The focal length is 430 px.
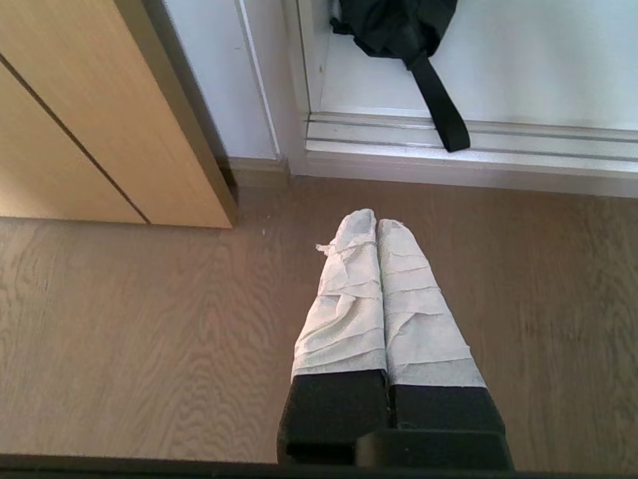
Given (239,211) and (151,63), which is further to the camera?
(239,211)

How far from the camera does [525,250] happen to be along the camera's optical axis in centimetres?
77.2

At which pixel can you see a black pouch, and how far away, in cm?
[397,22], 80.8 cm

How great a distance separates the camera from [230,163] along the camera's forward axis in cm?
81.3

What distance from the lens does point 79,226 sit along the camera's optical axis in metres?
0.84

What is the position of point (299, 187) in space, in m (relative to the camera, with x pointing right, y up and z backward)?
(-0.037, 0.102, -0.858)

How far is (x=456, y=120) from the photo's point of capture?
2.591 ft

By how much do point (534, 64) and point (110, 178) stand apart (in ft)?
2.71

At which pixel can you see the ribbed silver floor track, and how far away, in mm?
(570, 142), 781 mm

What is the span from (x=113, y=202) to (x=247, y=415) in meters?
0.42

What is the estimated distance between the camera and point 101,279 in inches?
31.04

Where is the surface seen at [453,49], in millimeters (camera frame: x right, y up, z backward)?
(281, 395, -886)

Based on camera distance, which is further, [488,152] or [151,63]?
[488,152]

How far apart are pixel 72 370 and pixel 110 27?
1.838 ft

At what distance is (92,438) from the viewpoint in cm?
66.9

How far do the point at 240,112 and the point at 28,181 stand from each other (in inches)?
14.13

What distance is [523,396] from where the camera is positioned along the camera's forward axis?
0.66m

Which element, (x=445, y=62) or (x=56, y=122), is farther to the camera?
(x=445, y=62)

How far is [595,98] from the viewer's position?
0.82m
